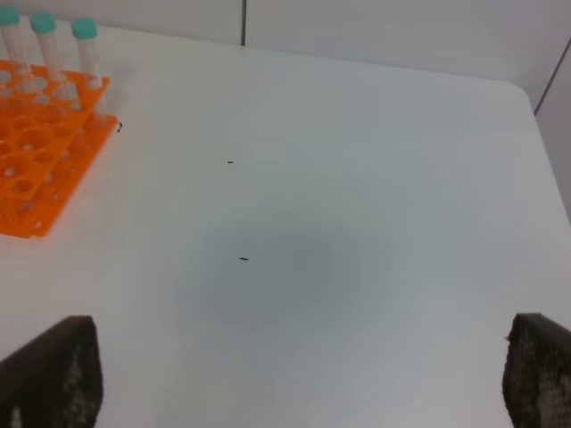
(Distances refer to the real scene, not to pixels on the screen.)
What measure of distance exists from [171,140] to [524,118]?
0.415 metres

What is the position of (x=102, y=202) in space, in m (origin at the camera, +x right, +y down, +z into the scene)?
(-0.171, -0.011, 0.506)

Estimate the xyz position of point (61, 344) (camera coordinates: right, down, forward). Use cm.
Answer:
(-4.2, 2.4, 10.1)

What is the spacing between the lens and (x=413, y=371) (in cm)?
42.0

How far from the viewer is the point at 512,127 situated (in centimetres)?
64.2

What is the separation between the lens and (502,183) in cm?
57.4

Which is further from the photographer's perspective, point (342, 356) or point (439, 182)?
point (439, 182)

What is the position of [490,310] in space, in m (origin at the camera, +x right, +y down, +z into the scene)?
(0.172, 0.081, 0.464)

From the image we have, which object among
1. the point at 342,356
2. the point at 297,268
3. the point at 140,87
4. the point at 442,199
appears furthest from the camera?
the point at 140,87

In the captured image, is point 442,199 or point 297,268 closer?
point 297,268

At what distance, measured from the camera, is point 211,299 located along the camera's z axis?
17.57 inches

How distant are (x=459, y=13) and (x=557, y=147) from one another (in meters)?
0.235

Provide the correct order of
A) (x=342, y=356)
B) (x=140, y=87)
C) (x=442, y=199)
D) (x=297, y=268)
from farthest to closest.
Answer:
(x=140, y=87) > (x=442, y=199) > (x=297, y=268) > (x=342, y=356)

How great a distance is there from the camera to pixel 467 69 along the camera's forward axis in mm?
704

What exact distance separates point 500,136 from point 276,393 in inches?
16.01

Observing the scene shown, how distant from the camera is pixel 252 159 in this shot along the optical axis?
1.854ft

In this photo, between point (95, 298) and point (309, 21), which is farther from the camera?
point (309, 21)

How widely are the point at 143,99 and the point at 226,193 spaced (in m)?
0.172

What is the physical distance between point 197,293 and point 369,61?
41.2 cm

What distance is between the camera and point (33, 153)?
0.469m

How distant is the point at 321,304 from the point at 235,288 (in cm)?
7.4

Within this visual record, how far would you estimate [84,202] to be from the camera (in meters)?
0.504

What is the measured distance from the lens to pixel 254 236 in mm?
495
